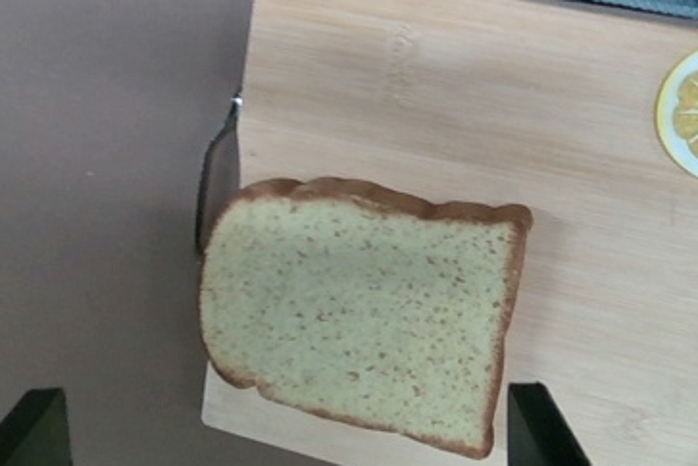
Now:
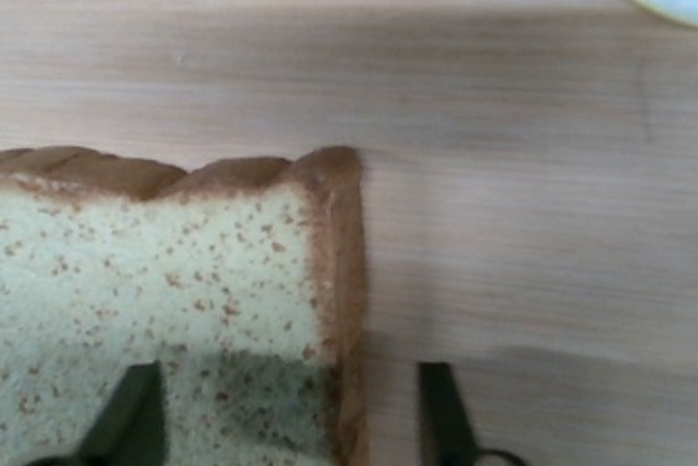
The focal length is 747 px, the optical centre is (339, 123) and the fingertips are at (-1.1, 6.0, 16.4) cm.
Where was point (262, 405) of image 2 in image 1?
[463, 328]
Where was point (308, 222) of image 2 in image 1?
[512, 241]
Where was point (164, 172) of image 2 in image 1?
[425, 204]
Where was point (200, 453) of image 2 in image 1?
[423, 350]
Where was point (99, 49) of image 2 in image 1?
[395, 133]
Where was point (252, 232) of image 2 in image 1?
[481, 242]
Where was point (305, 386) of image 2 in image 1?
[489, 320]
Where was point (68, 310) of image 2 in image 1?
[364, 269]
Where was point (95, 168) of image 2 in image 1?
[391, 197]
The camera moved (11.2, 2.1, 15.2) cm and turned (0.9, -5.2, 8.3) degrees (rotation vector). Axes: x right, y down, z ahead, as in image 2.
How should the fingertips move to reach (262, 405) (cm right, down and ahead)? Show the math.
Match in image 1: (463, 328)
Lens distortion: small
With the camera's turn undone = (463, 328) rotated by (-0.9, 5.2, -8.3) degrees = (565, 320)
Disparity in x = 565 - 262 = 303 px
Pixels from centre = 565 - 339 = 226 px
Depth = (focal length × move right - pixels from centre × move ahead) / disparity = (747 × 11.2 - 226 × 15.2) / 303 = (8366.4 - 3435.2) / 303 = 4931.2 / 303 = 16.3 cm
Right of the camera = (x - centre x) × depth / focal length = (262 - 339) × 16.3 / 747 = -1.7 cm
Down from the camera = (y - centre y) × depth / focal length = (405 - 123) × 16.3 / 747 = 6.2 cm
From the fingertips = (right, down, depth) - fingertips = (-1.7, 6.2, 16.3) - (-1.1, 6.0, 16.4) = (-0.6, 0.2, -0.1) cm
Between the fingers? yes
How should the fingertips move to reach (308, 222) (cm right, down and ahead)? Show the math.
Match in image 1: (512, 241)
Lens distortion: small
With the camera's turn undone = (512, 241) rotated by (-0.9, 5.2, -8.3) degrees = (602, 224)
Disparity in x = 602 - 308 = 294 px
Pixels from centre = 602 - 339 = 263 px
Depth = (focal length × move right - pixels from centre × move ahead) / disparity = (747 × 11.2 - 263 × 15.2) / 294 = (8366.4 - 3997.6) / 294 = 4368.8 / 294 = 14.9 cm
Right of the camera = (x - centre x) × depth / focal length = (308 - 339) × 14.9 / 747 = -0.6 cm
Down from the camera = (y - centre y) × depth / focal length = (222 - 123) × 14.9 / 747 = 2.0 cm
From the fingertips = (right, down, depth) - fingertips = (-0.6, 2.0, 14.9) - (-1.1, 6.0, 16.4) = (0.5, -4.0, -1.5) cm
Between the fingers? no
